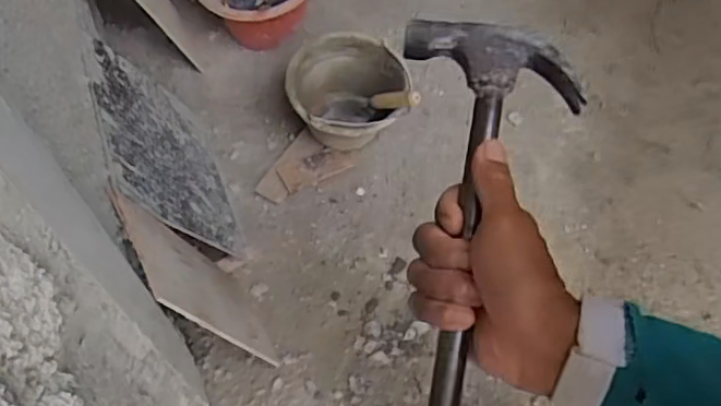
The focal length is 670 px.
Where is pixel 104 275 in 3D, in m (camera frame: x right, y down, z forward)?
(-0.252, 0.071, 0.639)

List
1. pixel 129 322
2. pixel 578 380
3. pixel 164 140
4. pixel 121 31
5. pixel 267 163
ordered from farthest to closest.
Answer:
pixel 121 31 → pixel 267 163 → pixel 164 140 → pixel 129 322 → pixel 578 380

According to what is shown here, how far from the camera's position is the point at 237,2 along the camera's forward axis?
1697mm

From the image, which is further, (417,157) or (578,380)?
(417,157)

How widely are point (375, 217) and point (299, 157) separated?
224 mm

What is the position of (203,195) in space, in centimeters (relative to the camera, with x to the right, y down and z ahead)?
(-33.1, -1.5, 138.2)

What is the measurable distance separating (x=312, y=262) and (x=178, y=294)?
1.655 feet

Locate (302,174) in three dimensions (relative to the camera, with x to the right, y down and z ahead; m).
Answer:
(-0.135, -0.067, 1.536)

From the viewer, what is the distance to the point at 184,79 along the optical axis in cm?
165.5

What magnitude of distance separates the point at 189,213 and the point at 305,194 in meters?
0.34

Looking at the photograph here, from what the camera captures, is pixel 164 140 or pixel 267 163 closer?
pixel 164 140

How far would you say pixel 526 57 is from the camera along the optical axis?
19.31 inches

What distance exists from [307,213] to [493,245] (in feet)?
3.65

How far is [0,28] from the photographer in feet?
2.03

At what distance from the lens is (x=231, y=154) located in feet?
5.14

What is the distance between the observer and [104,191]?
96.5 cm

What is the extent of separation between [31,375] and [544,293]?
33.4 centimetres

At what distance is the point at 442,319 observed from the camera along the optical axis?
423 mm

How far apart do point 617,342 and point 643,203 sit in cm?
129.9

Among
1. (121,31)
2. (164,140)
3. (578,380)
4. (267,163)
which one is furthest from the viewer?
(121,31)

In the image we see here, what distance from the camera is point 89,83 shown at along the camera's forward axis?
45.31 inches

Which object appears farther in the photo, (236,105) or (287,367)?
(236,105)

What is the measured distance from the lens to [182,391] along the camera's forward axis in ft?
3.15
